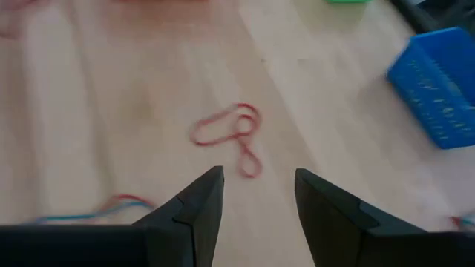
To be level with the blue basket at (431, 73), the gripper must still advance 190 millimeters.
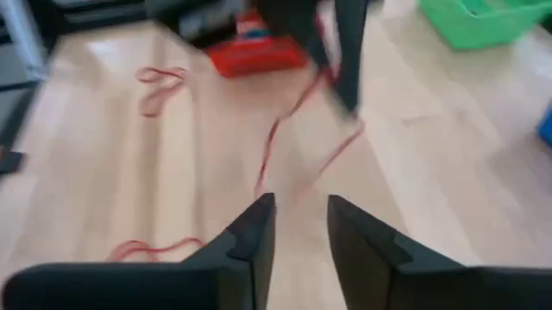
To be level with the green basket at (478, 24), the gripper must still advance 277 millimeters.
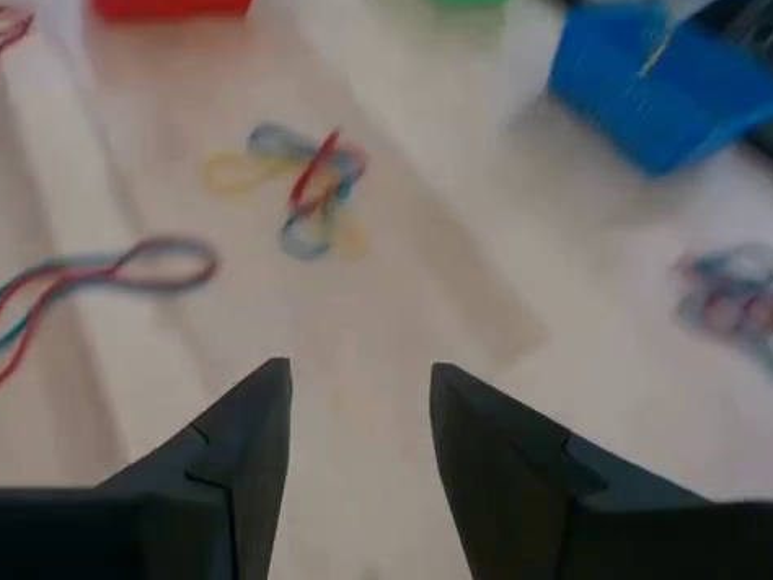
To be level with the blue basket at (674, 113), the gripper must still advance 291 millimeters.
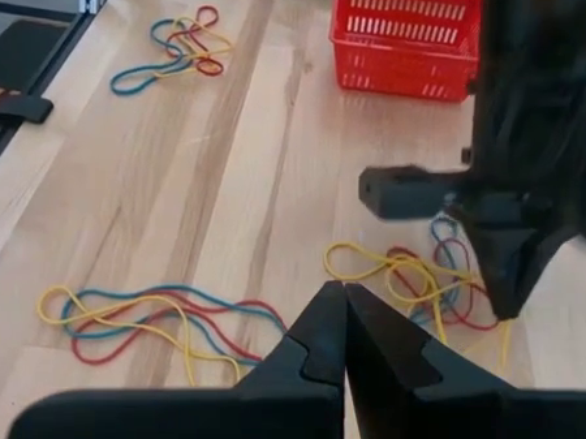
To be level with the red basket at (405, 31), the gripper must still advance 403 millimeters.
